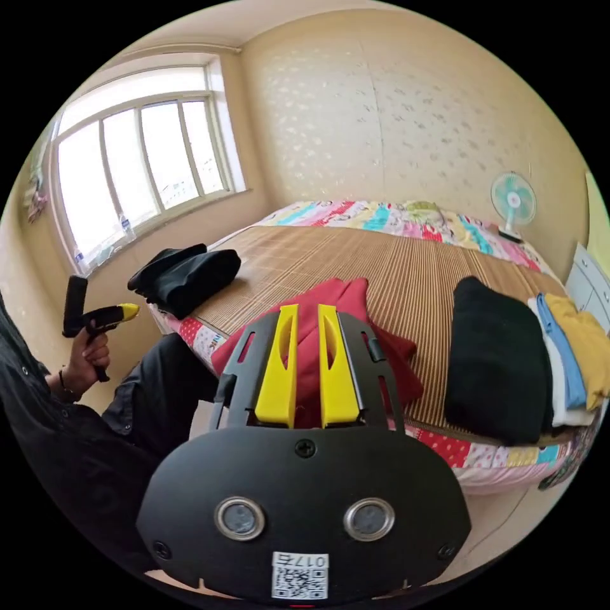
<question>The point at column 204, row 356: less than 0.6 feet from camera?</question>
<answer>no</answer>
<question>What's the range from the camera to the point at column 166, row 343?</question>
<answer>1.6 feet</answer>
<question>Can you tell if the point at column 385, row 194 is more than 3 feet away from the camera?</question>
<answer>yes</answer>
